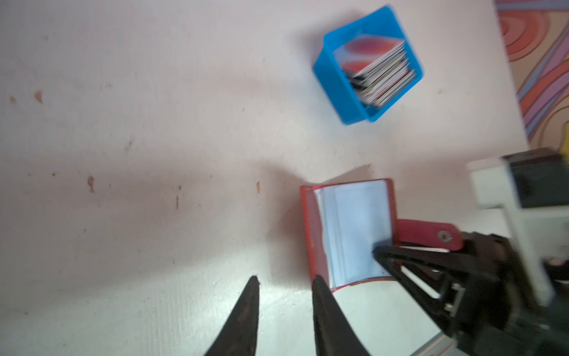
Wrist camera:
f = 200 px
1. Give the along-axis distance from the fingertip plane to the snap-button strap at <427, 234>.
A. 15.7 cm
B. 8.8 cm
B.
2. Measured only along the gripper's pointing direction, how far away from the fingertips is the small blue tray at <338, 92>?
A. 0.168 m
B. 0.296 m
A.
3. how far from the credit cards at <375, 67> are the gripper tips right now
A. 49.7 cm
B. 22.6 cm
B.
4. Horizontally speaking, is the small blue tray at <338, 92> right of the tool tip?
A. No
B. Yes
B.
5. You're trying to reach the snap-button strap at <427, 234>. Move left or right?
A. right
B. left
A.
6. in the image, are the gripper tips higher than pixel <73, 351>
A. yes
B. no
A.
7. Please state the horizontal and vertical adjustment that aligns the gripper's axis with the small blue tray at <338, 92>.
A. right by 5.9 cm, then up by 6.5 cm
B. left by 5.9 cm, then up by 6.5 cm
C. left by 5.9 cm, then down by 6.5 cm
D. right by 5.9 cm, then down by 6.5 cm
A.
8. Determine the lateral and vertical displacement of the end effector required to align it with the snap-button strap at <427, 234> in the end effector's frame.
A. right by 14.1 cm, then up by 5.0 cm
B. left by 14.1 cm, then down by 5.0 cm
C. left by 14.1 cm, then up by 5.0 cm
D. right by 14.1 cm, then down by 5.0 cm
D.
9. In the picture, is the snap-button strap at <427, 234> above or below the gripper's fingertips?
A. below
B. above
B.
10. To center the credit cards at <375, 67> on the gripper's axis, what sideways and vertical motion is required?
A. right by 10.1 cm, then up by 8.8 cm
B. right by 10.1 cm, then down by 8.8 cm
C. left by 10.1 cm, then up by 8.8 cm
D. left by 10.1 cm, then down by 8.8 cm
A.
